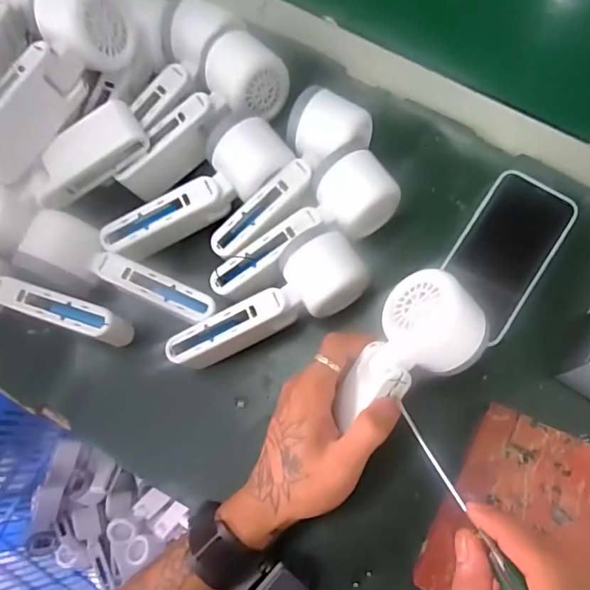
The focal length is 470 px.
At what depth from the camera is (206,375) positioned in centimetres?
41.7

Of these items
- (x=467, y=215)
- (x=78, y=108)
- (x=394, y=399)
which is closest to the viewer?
(x=394, y=399)

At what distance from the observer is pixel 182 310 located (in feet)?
1.29

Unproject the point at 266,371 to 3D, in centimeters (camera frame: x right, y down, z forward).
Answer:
(-2.2, 6.9, 41.7)

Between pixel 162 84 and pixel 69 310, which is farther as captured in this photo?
pixel 162 84

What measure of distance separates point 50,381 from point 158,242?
15.5 cm

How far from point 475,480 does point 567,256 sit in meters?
0.20

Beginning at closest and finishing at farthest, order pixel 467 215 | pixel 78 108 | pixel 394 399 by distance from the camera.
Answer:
pixel 394 399 < pixel 467 215 < pixel 78 108

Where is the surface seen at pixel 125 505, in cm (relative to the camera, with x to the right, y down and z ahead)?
(-31.5, 40.4, 90.3)

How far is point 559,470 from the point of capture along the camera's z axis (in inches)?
11.47

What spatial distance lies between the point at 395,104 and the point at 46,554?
0.99 meters

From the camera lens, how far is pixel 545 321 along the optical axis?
1.195ft

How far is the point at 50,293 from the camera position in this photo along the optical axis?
41.3 cm

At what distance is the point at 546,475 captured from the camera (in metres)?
0.29

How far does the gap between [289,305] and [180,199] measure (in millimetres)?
121

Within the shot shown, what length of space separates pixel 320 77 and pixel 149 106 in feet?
0.49

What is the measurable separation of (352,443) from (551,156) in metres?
0.31

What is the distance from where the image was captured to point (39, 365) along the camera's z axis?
0.45 m

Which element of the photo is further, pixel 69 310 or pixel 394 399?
pixel 69 310

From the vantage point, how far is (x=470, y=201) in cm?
41.0

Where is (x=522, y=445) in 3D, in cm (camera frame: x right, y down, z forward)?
(16.4, 10.8, 30.4)

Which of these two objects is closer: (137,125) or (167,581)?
(167,581)

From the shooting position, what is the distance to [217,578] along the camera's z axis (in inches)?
12.08
